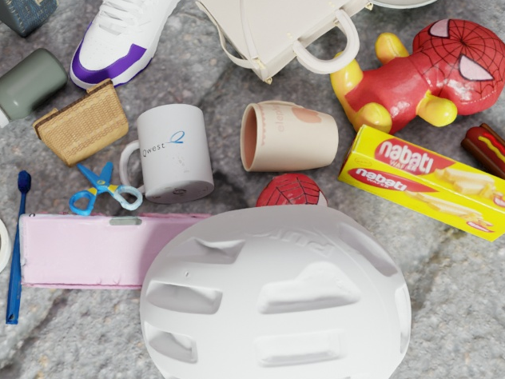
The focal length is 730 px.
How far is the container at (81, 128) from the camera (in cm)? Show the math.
Opposite edges: (39, 139), (117, 94)
Real size parallel to the image plane ≈ 11.3 cm
Apparent size = √((117 − 39)² + (139 − 94)²) = 90 px
Distance from the camera = focal length × real size / apparent size = 730 × 11.3 / 90 = 91.7 cm
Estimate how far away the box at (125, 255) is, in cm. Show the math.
Opposite edges: (20, 217), (209, 216)
Real size parallel to the image plane ≈ 22.0 cm
Apparent size = √((209 − 20)² + (217 − 216)²) = 189 px
Distance from the camera = focal length × real size / apparent size = 730 × 22.0 / 189 = 85.0 cm
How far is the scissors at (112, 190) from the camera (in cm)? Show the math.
Opposite edges: (69, 199), (143, 199)
Real size parallel to the image plane ≈ 8.8 cm
Apparent size = 143 − 69 = 74 px
Distance from the camera = focal length × real size / apparent size = 730 × 8.8 / 74 = 86.8 cm
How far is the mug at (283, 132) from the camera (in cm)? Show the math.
Opposite edges: (240, 137), (339, 137)
Real size parallel to the image plane ≈ 12.2 cm
Apparent size = 339 − 240 = 99 px
Distance from the camera = focal length × real size / apparent size = 730 × 12.2 / 99 = 90.0 cm
